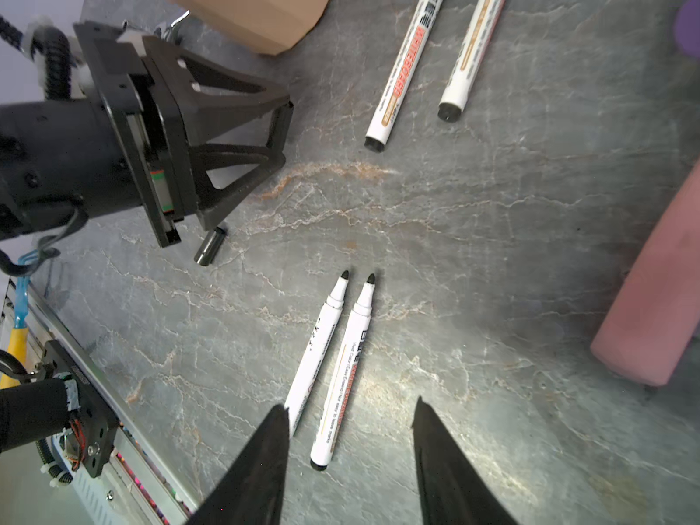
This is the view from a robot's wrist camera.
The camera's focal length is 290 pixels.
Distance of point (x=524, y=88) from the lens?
16 cm.
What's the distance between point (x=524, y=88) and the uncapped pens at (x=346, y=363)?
18 cm.
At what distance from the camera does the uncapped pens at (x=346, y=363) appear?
19 cm.
